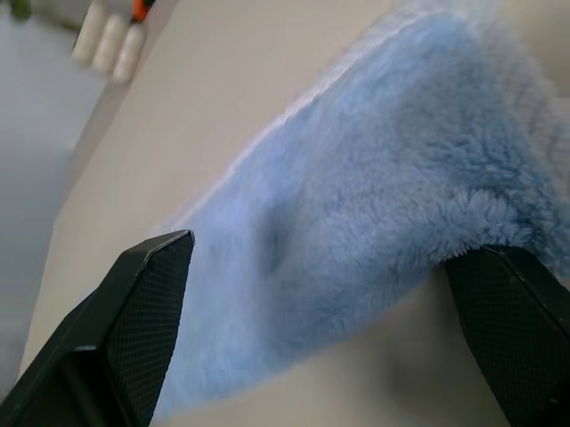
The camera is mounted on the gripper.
By my estimate, the spot at pixel 415,138 is 0.080 meters from the camera.
Measured from the camera, the spot at pixel 375,220 is 0.082 meters away.
The depth of the spot at pixel 297,157 is 0.133 meters.
The real-world distance between the spot at pixel 415,138 and the spot at pixel 278,147 is approximately 0.076 meters.
